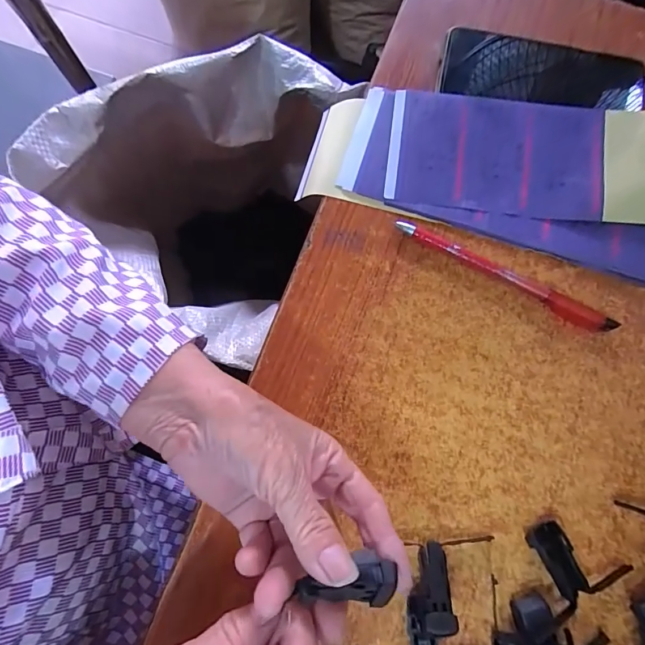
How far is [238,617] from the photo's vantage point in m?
0.192

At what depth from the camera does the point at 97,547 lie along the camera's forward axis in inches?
10.89

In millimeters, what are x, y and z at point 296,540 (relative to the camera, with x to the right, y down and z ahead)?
(-12, 103, 183)

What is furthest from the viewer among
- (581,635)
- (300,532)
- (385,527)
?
(581,635)

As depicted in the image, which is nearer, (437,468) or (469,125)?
(437,468)

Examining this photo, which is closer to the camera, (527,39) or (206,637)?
(206,637)

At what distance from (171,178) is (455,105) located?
44.2 cm

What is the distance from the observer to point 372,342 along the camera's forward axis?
0.289 metres

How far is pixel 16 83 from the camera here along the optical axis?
0.987 meters

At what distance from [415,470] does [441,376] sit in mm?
69

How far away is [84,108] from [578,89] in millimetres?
452

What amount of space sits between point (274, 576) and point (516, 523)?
0.173 m

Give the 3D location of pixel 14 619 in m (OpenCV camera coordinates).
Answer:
(-0.180, 0.174, 0.227)

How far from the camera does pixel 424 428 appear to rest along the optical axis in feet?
0.908

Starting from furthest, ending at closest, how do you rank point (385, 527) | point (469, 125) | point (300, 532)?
1. point (469, 125)
2. point (385, 527)
3. point (300, 532)

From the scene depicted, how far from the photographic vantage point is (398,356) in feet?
0.940

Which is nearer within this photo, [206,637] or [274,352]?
[206,637]

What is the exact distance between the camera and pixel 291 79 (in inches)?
16.63

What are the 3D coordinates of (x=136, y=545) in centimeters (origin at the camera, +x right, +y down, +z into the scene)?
(-15.3, 18.3, 32.0)

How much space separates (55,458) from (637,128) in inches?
18.87

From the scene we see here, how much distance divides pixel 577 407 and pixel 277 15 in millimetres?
895

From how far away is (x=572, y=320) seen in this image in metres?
0.291

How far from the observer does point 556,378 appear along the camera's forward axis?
285mm
